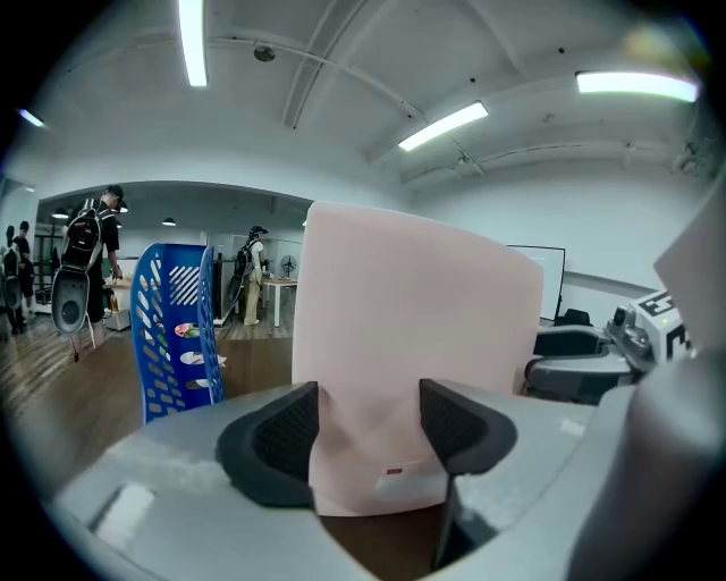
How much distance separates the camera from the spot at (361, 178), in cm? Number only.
281.5
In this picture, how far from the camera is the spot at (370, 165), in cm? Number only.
283.6
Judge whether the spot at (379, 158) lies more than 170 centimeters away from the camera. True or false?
true
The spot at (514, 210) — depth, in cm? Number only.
186.2
